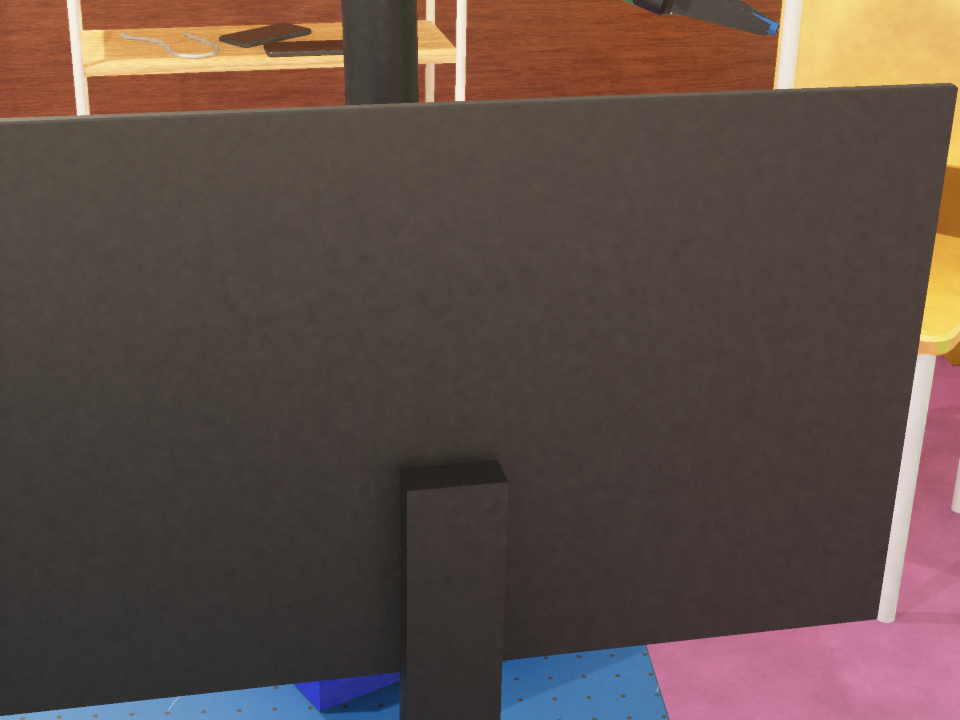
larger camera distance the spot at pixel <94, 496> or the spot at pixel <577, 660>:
The spot at pixel <577, 660>.
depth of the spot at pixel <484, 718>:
35.7 inches.
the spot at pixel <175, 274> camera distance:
30.8 inches.
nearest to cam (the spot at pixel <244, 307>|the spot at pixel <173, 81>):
The spot at pixel <244, 307>.
